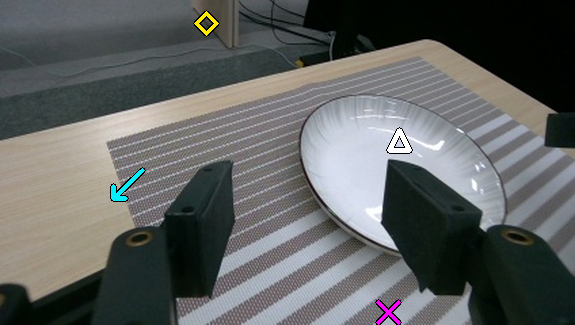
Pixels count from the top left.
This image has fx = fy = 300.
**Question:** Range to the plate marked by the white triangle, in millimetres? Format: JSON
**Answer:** {"result_mm": 314}

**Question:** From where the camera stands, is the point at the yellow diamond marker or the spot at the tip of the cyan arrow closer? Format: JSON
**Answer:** {"result": "spot at the tip of the cyan arrow"}

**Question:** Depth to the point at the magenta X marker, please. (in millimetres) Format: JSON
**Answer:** {"result_mm": 204}

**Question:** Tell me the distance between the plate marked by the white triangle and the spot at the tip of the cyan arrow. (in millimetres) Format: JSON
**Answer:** {"result_mm": 275}

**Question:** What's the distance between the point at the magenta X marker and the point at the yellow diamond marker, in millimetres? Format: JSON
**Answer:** {"result_mm": 1929}

